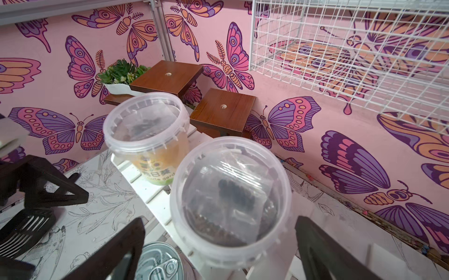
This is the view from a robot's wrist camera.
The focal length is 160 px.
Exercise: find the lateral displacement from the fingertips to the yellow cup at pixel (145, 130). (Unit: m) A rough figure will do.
left 0.06 m

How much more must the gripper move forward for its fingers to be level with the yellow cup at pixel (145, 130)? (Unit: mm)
55 mm

